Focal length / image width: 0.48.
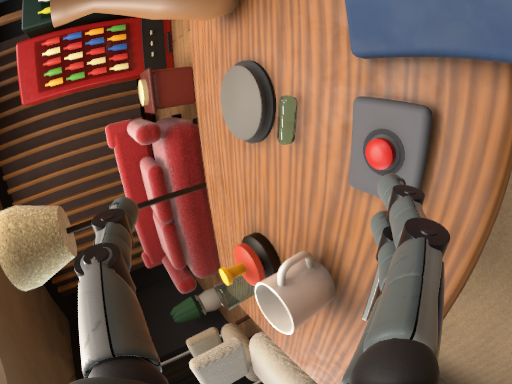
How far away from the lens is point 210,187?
2.039 ft

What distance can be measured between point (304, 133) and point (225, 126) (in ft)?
0.684

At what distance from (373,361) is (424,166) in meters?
0.196

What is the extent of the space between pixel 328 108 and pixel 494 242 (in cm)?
93.6

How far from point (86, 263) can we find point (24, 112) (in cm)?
418.0

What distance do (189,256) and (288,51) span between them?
291.1cm

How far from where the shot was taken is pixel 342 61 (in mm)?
221

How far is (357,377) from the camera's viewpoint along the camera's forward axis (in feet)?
0.114

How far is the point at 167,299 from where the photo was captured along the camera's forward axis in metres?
4.798

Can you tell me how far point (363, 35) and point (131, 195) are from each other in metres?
3.135

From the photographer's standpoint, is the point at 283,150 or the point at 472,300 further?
the point at 472,300

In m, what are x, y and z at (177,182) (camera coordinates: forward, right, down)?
(2.427, -0.800, -0.097)

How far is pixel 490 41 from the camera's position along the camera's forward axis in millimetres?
87

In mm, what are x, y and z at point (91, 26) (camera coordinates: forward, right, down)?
(1885, -1844, -1855)

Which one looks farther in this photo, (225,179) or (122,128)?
(122,128)

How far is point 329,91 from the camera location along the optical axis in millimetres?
249

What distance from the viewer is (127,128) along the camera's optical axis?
8.277 feet

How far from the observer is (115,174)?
139.83 inches

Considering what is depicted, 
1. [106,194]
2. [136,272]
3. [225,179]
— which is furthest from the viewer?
[136,272]

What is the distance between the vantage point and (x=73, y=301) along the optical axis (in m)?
4.046

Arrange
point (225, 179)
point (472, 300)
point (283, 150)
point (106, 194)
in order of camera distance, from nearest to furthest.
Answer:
1. point (283, 150)
2. point (225, 179)
3. point (472, 300)
4. point (106, 194)

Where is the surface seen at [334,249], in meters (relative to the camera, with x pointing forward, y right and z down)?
(0.318, 0.107, 0.078)

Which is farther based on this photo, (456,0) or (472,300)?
(472,300)
